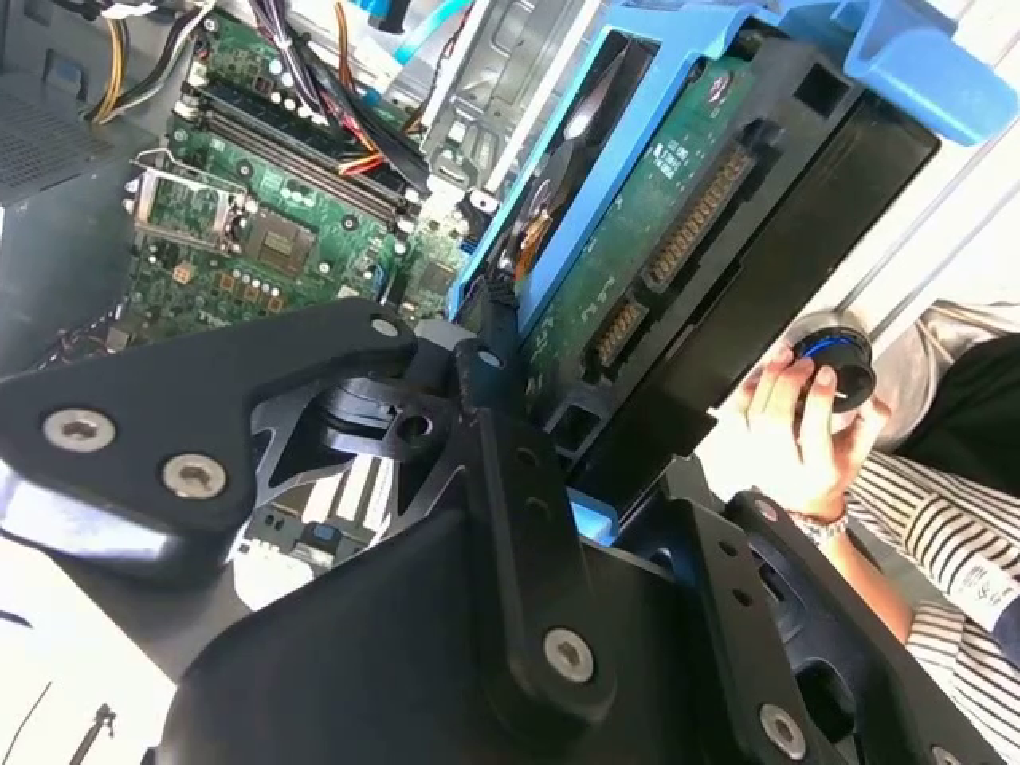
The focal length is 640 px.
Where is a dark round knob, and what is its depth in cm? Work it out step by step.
Location: (840, 349)
Opposite edges: (820, 330), (867, 398)
Size in the image = sqrt((867 - 820)^2 + (398 - 330)^2) = 83 px
True size ≈ 6.0 cm
Distance = focal length * true size / size in the image = 640 * 6.0 / 83 = 46.3 cm
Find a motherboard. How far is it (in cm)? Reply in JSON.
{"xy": [252, 227], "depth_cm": 43.6}
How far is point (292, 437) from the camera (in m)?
0.099
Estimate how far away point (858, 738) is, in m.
0.083
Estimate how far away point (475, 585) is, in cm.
7.2
